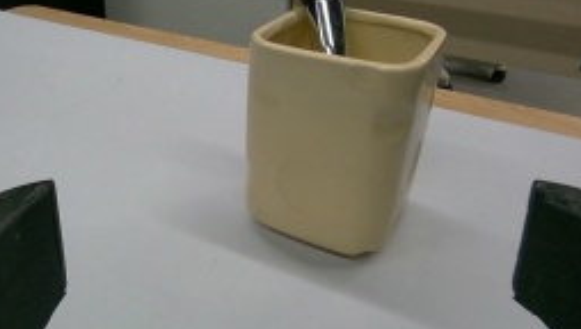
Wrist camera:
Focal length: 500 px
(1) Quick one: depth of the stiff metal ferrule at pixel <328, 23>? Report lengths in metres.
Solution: 0.26 m or so.
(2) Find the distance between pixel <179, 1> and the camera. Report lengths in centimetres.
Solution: Roughly 168 cm.
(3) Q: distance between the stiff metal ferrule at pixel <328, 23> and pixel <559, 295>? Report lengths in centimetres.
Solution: Around 21 cm.
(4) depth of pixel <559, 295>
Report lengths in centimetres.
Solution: Around 8 cm.
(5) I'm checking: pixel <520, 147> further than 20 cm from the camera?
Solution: yes
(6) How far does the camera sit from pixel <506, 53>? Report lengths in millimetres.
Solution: It's 1364 mm away.
